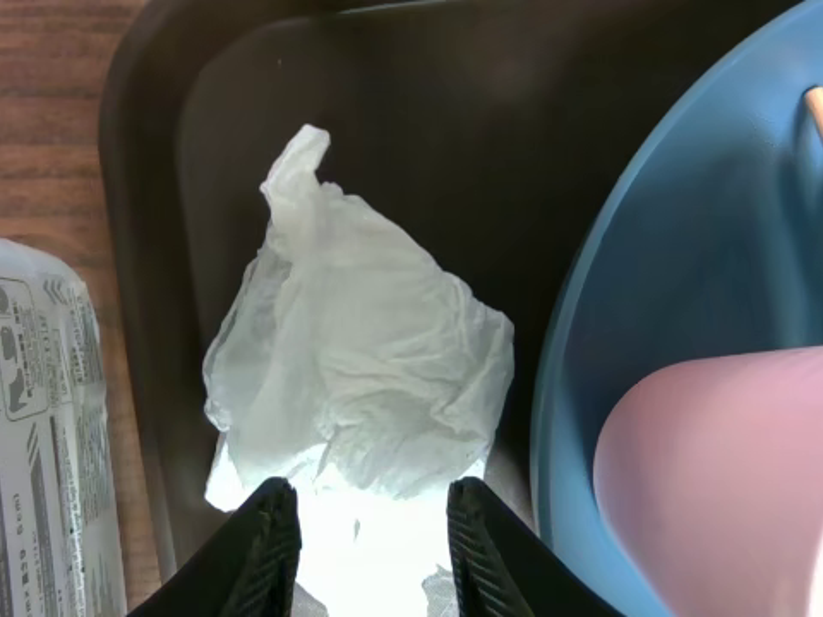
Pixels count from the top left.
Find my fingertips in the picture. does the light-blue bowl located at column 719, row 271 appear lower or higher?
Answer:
higher
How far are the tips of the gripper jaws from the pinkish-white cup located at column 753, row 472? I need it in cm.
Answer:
6.0 cm
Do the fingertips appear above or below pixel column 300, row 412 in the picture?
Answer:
below
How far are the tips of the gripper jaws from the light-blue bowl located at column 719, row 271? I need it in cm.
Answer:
11.7 cm
